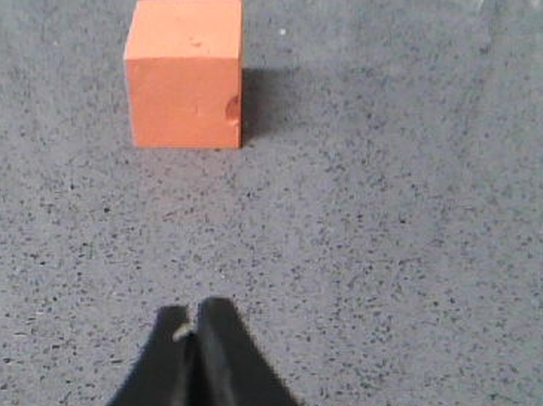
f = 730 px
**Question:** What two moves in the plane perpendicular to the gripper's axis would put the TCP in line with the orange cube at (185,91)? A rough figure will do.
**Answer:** left 1 centimeter, then down 3 centimeters

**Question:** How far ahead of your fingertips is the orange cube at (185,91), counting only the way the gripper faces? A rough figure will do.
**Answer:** approx. 27 centimeters

